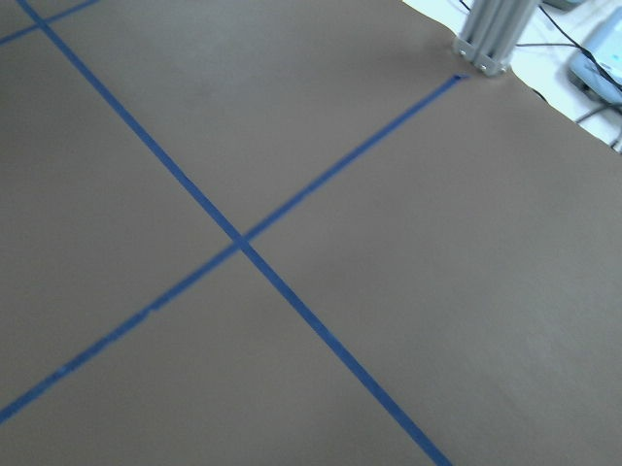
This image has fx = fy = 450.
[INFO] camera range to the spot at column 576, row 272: 44 centimetres
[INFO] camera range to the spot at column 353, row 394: 38 centimetres
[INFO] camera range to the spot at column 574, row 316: 42 centimetres
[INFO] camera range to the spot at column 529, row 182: 49 centimetres
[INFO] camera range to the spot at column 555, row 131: 53 centimetres
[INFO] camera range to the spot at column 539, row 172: 50 centimetres
